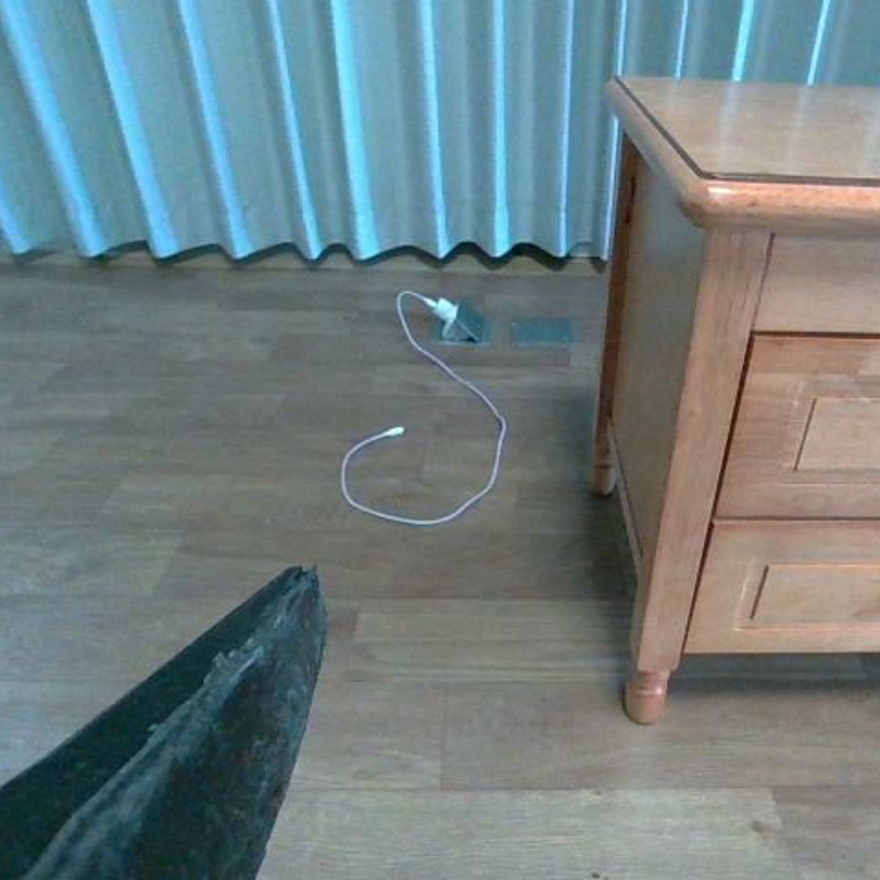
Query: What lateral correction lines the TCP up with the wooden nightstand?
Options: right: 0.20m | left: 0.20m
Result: right: 0.20m
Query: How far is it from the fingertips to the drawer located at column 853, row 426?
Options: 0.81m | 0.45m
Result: 0.45m
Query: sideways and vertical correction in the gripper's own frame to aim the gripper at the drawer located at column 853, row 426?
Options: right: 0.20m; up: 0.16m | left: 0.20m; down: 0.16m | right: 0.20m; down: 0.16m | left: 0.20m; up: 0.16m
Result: right: 0.20m; down: 0.16m
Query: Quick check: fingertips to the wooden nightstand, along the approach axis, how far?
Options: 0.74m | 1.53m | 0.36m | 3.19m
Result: 0.36m
